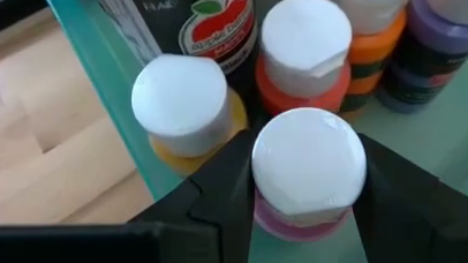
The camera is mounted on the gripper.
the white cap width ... 0.026 meters.
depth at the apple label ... 0.111 meters.
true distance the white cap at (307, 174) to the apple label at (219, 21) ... 0.052 meters.
